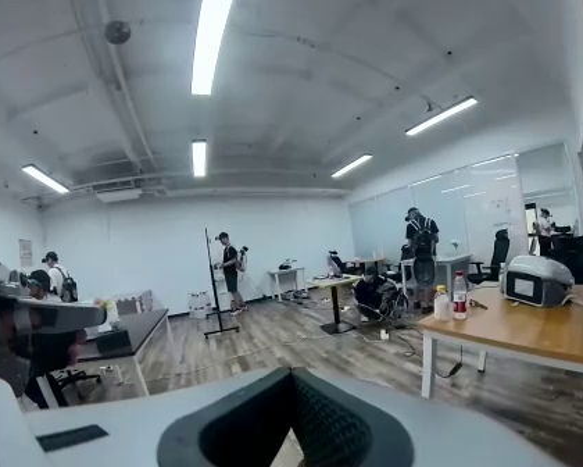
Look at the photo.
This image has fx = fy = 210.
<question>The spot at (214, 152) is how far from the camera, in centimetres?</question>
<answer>470.6 cm</answer>
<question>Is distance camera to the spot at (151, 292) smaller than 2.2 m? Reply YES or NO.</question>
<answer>NO</answer>
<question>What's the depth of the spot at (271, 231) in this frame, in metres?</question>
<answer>5.535 m</answer>
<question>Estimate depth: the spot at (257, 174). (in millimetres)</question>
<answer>5339 mm</answer>
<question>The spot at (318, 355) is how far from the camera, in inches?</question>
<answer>82.2 in</answer>
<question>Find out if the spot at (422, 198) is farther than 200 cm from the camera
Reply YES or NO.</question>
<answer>YES</answer>
